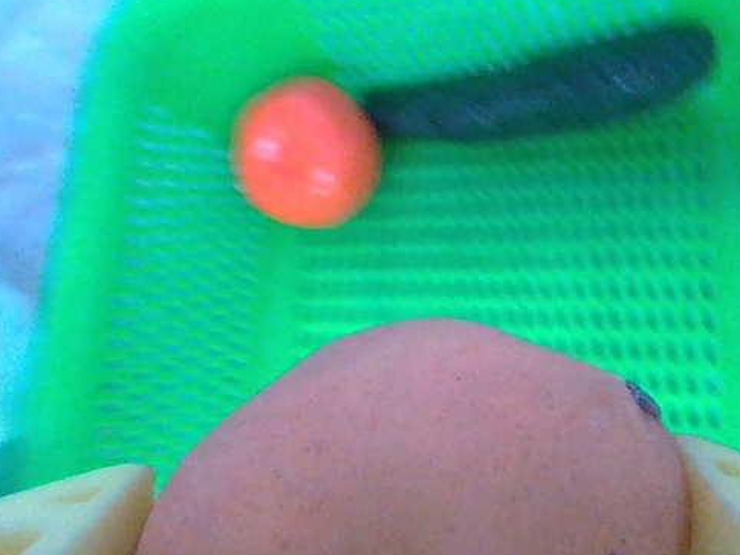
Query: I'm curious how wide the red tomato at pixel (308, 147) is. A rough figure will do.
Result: 6 centimetres
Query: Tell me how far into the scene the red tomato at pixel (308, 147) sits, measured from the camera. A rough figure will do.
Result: 23 centimetres
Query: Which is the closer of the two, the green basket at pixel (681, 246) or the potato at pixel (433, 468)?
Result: the potato
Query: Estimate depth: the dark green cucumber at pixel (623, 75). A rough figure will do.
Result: 21 centimetres
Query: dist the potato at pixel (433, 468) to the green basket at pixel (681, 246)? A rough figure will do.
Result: 20 centimetres
